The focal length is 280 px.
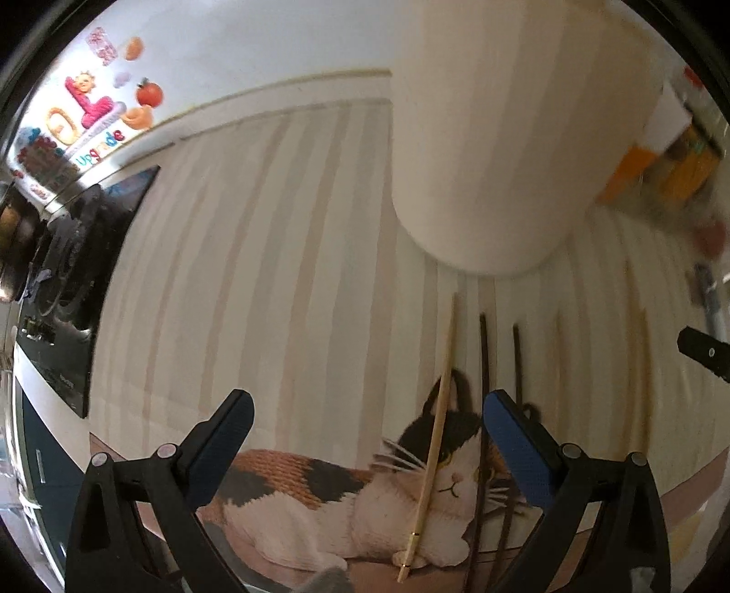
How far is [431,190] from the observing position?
0.143 metres

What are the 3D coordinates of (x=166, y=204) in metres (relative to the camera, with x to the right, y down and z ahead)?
(-0.244, -0.127, 0.249)

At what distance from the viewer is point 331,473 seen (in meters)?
0.156

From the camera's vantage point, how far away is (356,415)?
0.548 ft

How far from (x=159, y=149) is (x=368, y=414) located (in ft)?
1.598

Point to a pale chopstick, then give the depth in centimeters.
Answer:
[437,429], 16.0 centimeters

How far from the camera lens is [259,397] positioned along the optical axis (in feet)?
0.577

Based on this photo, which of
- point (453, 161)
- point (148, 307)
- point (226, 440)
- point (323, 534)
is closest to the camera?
point (226, 440)

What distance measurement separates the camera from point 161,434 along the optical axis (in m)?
0.172

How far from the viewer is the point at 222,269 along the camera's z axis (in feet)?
0.688

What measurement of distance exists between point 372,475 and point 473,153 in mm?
187

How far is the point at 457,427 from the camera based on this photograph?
159 millimetres

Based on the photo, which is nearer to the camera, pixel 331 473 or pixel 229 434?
pixel 229 434

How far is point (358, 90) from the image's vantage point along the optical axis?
0.255m

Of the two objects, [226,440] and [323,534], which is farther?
[323,534]

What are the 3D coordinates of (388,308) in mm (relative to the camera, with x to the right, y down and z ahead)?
(12, -2, 185)

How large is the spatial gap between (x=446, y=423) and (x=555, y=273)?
13.9cm
